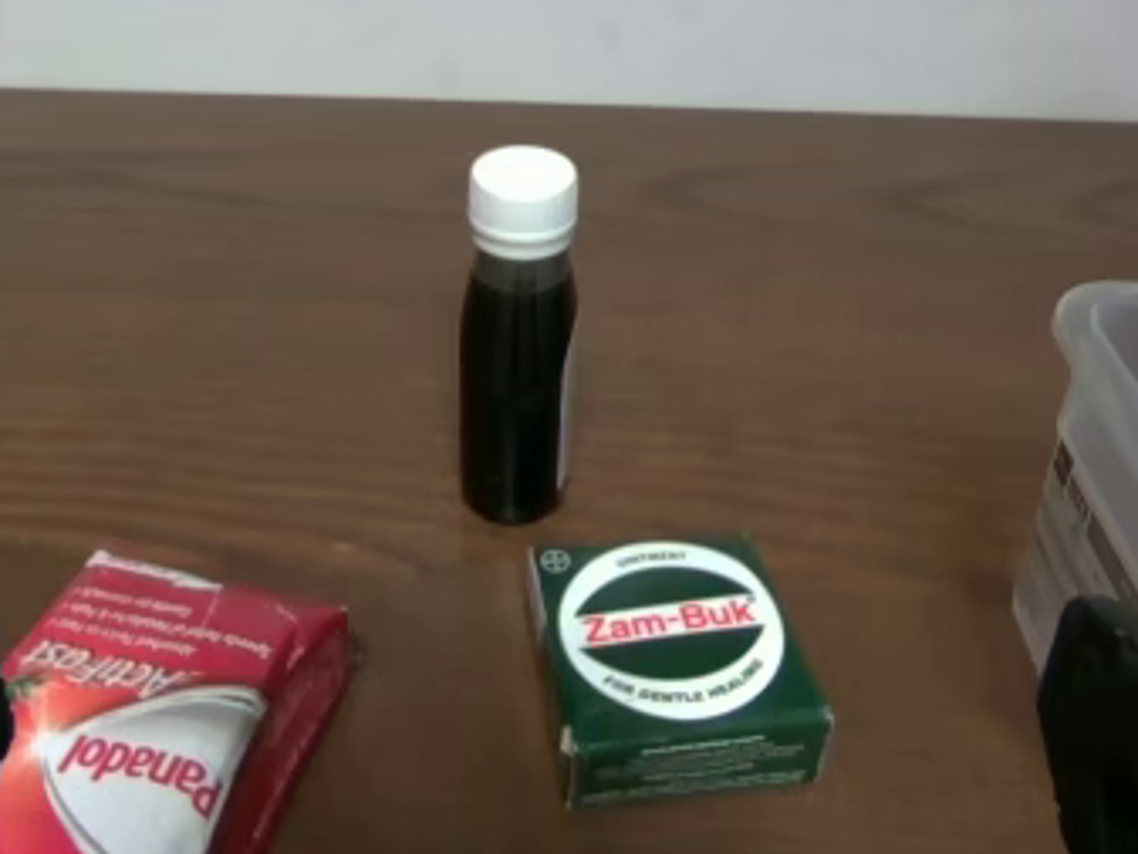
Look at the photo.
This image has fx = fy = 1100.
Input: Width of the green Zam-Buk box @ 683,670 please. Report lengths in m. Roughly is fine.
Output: 0.06
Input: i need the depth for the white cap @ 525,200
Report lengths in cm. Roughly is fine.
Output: 29
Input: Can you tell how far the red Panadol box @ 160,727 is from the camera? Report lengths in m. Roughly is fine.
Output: 0.24
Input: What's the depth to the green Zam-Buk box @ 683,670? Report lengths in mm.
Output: 266
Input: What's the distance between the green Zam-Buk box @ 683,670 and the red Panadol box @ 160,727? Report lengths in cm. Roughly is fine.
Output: 12
